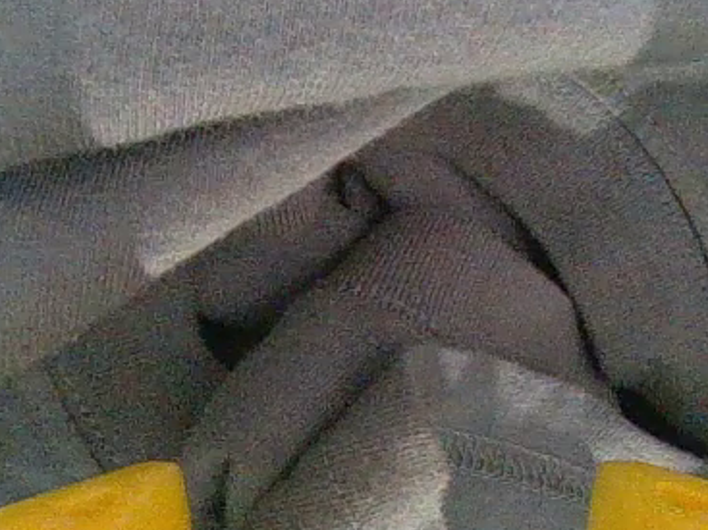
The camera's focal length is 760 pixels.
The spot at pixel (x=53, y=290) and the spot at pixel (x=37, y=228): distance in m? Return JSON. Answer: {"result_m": 0.007}
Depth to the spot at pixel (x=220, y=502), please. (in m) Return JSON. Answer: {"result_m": 0.108}
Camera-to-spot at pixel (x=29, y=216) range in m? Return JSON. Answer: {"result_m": 0.077}
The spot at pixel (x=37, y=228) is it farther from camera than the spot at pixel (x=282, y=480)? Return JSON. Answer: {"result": false}
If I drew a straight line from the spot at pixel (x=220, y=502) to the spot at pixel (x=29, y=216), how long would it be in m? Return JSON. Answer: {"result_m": 0.051}
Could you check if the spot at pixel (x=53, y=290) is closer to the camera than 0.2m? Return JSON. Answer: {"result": true}
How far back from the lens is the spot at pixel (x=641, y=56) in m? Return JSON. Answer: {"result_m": 0.077}
